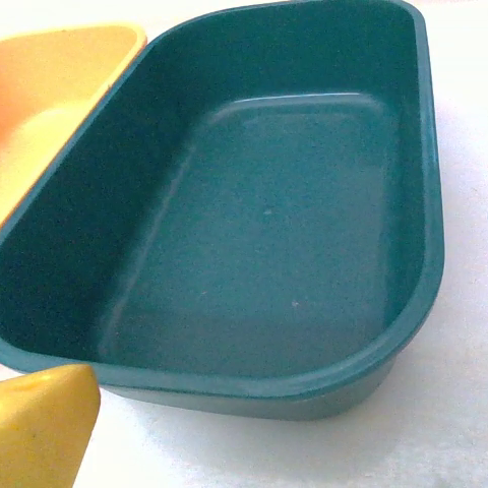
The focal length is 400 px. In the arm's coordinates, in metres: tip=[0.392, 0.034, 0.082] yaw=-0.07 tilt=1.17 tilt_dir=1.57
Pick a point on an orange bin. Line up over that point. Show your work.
Orange bin: pixel (35, 85)
Spot straight below the gripper: (297, 392)
Error right in the picture ≈ -0.217 m
Error up in the picture ≈ 0.266 m
Picture right, in the arm's axes = (cos(yaw), sin(yaw)) = (cos(-0.07), sin(-0.07)) = (0.998, -0.070)
Picture up, in the arm's axes = (-sin(yaw), cos(yaw)) = (0.070, 0.998)
Move = error right × picture right + error up × picture up = -0.217 × (0.998, -0.070) + 0.266 × (0.070, 0.998) = (-0.198, 0.281) m
Target = tip + move = (0.392, 0.034) + (-0.198, 0.281) = (0.194, 0.315) m
Length of the move = √((-0.198)² + 0.281²) = 0.344 m
Lined up before the move (within 0.02 m)? 0.344 ≥ 0.02, so no
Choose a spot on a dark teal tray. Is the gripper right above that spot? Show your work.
Dark teal tray: pixel (227, 244)
Spot straight below the gripper: (297, 392)
Error right in the picture ≈ -0.046 m
Error up in the picture ≈ 0.103 m
Picture right, in the arm's axes = (cos(yaw), sin(yaw)) = (cos(-0.07), sin(-0.07)) = (0.998, -0.070)
Picture up, in the arm's axes = (-sin(yaw), cos(yaw)) = (0.070, 0.998)
Move = error right × picture right + error up × picture up = -0.046 × (0.998, -0.070) + 0.103 × (0.070, 0.998) = (-0.039, 0.106) m
Target = tip + move = (0.392, 0.034) + (-0.039, 0.106) = (0.353, 0.140) m
Length of the move = √((-0.039)² + 0.106²) = 0.113 m
Lined up (within 0.02 m)? 0.113 ≥ 0.02, so no
